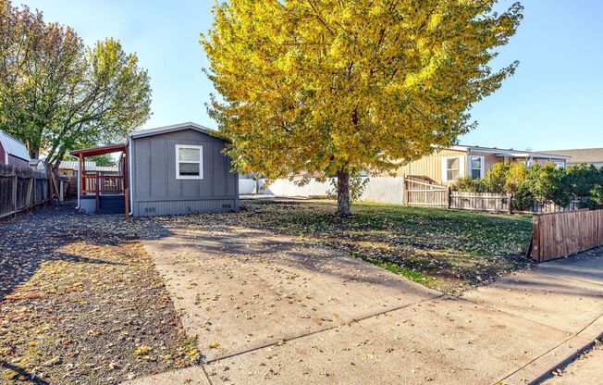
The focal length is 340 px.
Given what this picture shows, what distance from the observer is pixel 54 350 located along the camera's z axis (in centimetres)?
312

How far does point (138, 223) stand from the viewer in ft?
35.8

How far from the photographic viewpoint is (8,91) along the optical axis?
64.5ft

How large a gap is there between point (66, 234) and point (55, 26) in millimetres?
18120

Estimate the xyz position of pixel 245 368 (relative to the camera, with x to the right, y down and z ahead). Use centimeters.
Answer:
(-48, 152, 291)

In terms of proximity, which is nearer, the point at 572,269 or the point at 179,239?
the point at 572,269

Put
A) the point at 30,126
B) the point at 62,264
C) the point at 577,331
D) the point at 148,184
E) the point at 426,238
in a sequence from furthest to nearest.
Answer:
the point at 30,126 → the point at 148,184 → the point at 426,238 → the point at 62,264 → the point at 577,331

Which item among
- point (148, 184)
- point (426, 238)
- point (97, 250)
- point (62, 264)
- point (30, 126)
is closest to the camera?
point (62, 264)

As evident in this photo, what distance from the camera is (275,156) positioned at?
1014 cm

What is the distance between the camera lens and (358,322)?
3.86 metres

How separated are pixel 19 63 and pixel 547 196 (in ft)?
92.5

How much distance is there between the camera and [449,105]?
842 centimetres

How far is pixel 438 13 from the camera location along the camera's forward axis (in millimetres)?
7691

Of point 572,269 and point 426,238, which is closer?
point 572,269

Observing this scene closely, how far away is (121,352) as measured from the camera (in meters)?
3.12

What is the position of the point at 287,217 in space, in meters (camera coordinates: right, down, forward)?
(-0.53, 0.93, 12.35)

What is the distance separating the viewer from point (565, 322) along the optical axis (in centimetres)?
399

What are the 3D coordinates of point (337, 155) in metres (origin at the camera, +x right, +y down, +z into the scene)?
(0.95, -0.97, 8.95)

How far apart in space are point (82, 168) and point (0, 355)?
13759 millimetres

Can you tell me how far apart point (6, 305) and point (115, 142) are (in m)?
23.8

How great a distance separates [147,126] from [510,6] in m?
25.8

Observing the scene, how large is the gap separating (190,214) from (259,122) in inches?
207

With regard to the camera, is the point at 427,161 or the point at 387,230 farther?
the point at 427,161
